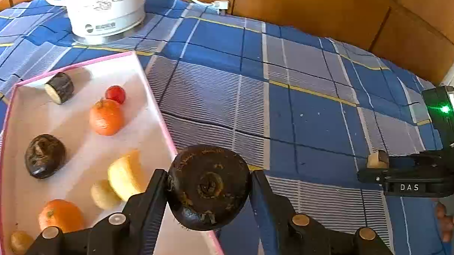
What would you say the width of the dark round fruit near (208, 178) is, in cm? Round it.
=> 4 cm
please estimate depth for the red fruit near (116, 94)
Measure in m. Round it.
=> 0.25 m
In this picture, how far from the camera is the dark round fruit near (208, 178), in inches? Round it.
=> 4 in
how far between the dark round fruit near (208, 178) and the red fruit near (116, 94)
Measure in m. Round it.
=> 0.19 m
